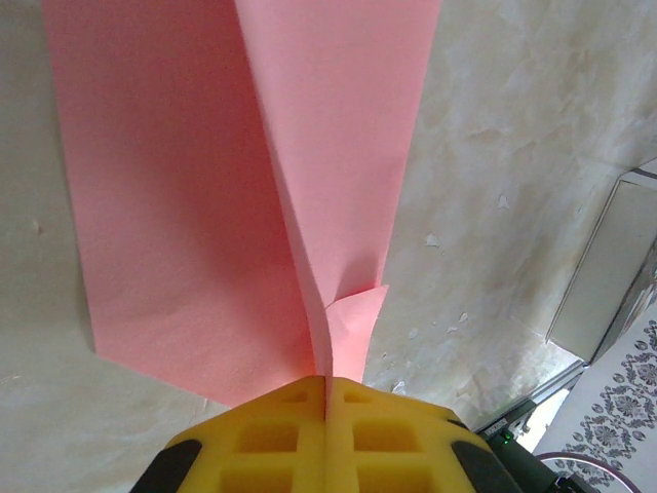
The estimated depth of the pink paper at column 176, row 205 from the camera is 95 mm.
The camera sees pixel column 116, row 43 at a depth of 73 mm.
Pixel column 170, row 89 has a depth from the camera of 83 mm.
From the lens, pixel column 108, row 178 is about 83 mm away.
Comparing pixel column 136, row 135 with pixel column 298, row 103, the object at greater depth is pixel column 298, row 103.
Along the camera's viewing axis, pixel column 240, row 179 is 102 mm out.
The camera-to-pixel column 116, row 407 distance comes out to 111 mm.
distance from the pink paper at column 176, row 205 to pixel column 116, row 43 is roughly 35 mm
